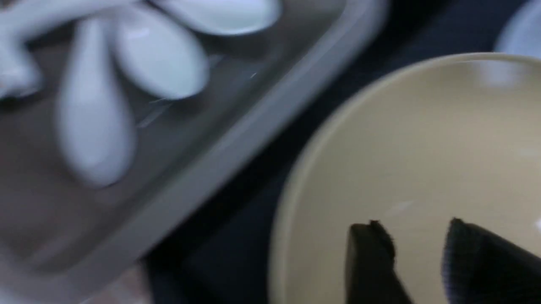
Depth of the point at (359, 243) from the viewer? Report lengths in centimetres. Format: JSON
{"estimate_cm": 10.2}
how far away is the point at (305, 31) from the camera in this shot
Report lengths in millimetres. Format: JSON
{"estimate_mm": 244}
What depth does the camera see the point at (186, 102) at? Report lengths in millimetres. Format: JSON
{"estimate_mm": 247}
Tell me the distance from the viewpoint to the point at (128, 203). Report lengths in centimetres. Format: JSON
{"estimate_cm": 24.2}
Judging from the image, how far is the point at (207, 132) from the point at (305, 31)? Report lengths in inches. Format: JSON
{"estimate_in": 3.5}
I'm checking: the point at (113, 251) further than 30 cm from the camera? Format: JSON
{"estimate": false}
